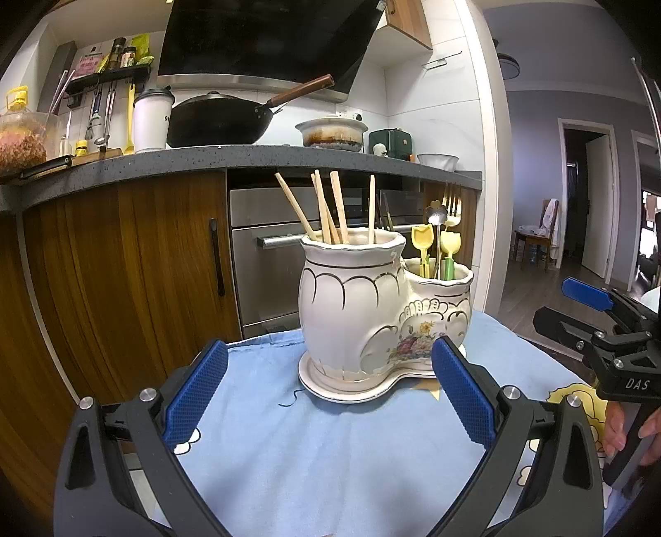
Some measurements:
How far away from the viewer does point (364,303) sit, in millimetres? Approximately 177 mm
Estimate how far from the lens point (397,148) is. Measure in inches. Approximately 44.3 in
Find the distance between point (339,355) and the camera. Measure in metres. Approximately 0.193 m
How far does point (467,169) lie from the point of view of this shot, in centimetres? Approximately 98.0 cm
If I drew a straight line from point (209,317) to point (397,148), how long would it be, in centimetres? Approximately 112.0 cm
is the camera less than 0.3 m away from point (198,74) Nope
